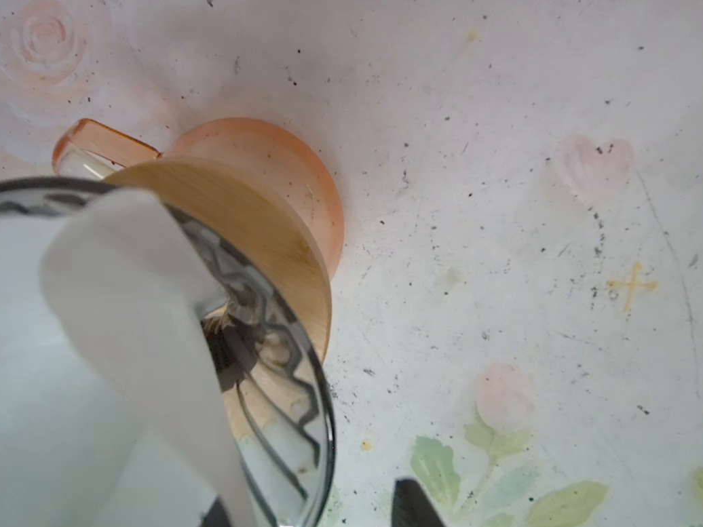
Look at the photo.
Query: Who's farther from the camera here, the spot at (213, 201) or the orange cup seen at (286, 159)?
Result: The orange cup seen at (286, 159) lies farther out.
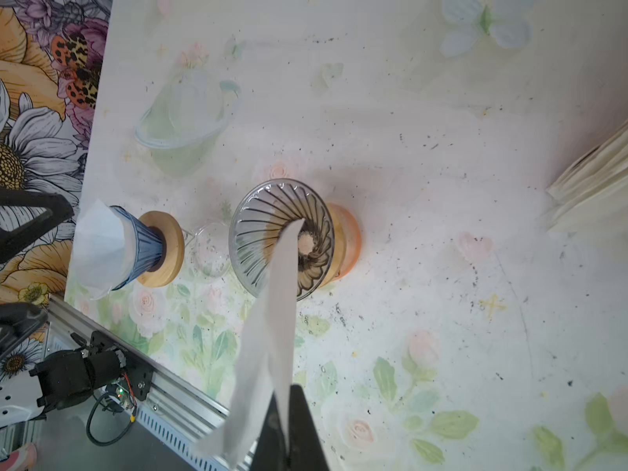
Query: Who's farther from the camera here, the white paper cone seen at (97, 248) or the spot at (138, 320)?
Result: The spot at (138, 320) lies farther out.
